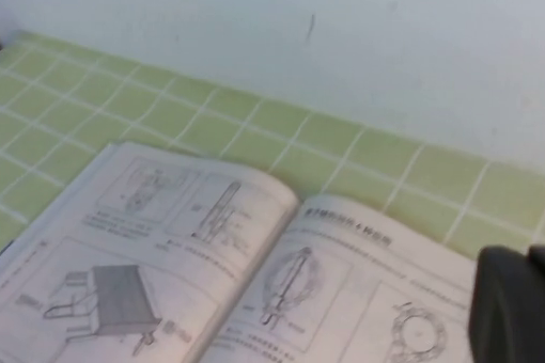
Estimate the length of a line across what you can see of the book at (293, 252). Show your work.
Physical size ≈ 31.4 cm
Opposite edges: (3, 252), (453, 252)
Apparent size = 453 - 3 = 450 px
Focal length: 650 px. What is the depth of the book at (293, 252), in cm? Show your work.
Distance = focal length × physical size / apparent size = 650 × 31.4 / 450 = 45.4 cm
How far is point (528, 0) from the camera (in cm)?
33.9
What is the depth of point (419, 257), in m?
0.409
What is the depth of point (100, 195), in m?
0.486
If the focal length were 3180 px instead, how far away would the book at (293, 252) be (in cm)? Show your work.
Distance = focal length × physical size / apparent size = 3180 × 31.4 / 450 = 221.9 cm
